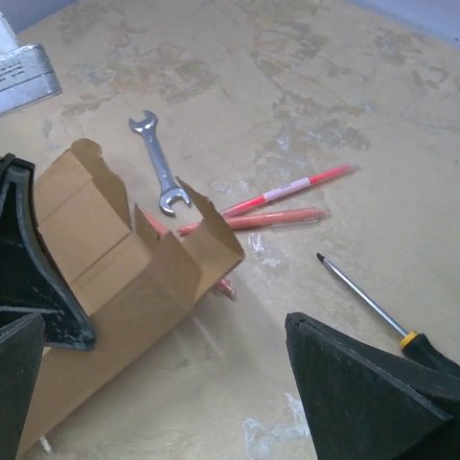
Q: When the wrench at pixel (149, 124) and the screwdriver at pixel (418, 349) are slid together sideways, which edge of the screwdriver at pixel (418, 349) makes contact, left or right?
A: Left
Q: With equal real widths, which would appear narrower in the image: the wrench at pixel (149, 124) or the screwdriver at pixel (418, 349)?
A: The wrench
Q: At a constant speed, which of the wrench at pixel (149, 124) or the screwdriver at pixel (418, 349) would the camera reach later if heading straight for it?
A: The wrench
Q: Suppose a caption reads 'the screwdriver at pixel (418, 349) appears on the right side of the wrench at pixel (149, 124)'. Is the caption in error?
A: No
